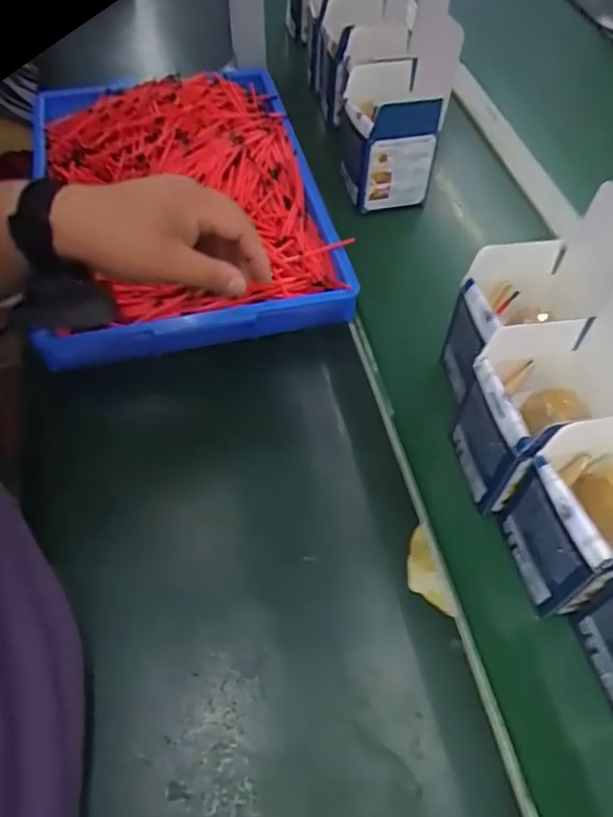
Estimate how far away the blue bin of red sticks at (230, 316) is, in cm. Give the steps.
Edges: (39, 95), (351, 318)
Actual size ~ 39.0 cm
Apparent size = sqrt((351 - 39)**2 + (318 - 95)**2) = 384 px
Focal length ~ 610 px
Distance from the camera = focal length * actual size / apparent size = 610 * 39.0 / 384 = 62.0 cm
